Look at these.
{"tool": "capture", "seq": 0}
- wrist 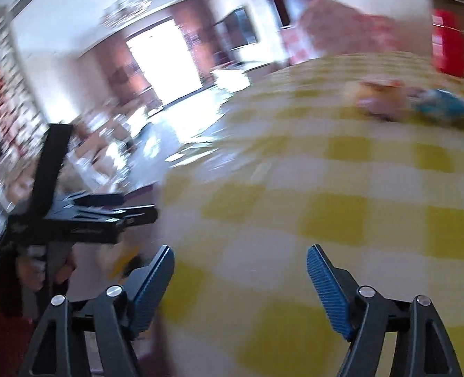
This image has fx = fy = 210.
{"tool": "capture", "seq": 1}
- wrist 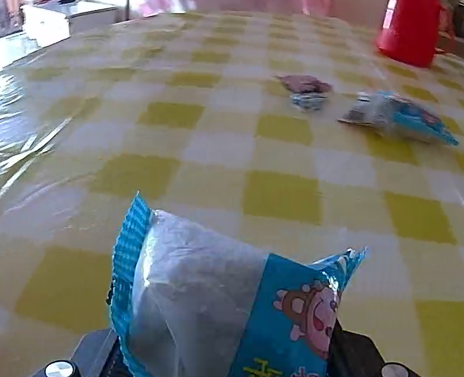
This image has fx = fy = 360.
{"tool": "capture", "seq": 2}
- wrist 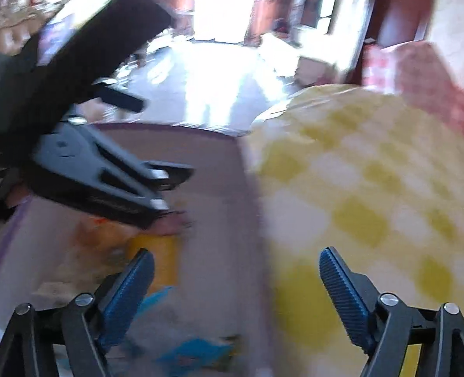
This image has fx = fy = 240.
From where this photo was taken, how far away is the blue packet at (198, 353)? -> 0.19 m.
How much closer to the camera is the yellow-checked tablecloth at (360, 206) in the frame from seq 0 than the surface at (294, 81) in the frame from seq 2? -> 2.73 m.
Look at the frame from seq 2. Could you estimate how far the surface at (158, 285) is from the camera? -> 0.23 m.
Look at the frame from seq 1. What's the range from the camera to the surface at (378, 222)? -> 0.25 m.
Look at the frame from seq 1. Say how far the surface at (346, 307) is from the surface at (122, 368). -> 0.14 m.
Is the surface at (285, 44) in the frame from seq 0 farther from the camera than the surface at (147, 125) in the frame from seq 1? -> Yes.
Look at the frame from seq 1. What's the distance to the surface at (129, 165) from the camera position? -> 0.29 m.
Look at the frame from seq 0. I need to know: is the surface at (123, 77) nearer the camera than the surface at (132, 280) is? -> No.
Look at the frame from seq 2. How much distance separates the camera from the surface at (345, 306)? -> 0.08 m.
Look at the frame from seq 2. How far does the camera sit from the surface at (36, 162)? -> 0.08 m.
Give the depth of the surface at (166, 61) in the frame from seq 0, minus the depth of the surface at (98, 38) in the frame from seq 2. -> 4.15 m.
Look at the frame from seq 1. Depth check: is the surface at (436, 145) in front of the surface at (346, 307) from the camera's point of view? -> No.
